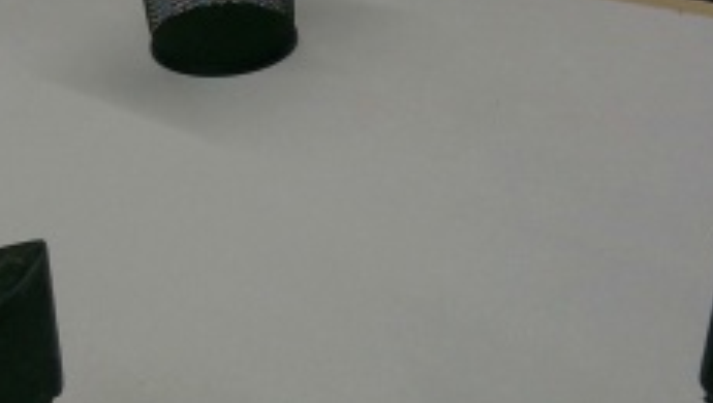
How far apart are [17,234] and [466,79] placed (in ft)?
0.736

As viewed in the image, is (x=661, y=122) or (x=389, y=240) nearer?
(x=389, y=240)

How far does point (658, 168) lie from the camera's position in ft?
0.954

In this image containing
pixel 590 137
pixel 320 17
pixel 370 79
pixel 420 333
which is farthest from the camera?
pixel 320 17

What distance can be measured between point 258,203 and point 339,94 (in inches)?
3.63

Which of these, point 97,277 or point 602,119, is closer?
point 97,277

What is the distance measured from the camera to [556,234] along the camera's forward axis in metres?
0.257

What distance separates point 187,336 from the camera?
216 millimetres

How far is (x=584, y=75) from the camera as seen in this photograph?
1.158 feet

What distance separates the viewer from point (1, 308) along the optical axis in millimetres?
68

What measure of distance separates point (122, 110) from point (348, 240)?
146mm

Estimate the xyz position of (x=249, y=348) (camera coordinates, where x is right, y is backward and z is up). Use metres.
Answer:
(-0.034, -0.212, -0.047)

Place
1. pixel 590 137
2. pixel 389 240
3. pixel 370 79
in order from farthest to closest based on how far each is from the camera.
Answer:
pixel 370 79 → pixel 590 137 → pixel 389 240

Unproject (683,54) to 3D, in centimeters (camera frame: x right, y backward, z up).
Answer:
(17.5, -37.3, 7.9)

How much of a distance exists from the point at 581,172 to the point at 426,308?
106 mm

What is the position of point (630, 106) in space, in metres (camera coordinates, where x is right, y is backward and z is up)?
(0.130, -0.330, 0.045)

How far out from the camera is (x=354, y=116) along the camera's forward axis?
322mm

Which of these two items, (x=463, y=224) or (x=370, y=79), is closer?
(x=463, y=224)

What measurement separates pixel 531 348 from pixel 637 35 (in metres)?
0.248

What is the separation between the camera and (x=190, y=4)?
329 millimetres

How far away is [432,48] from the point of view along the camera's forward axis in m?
0.378

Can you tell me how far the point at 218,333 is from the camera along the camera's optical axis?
0.217 m

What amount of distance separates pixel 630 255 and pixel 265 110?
0.576 feet
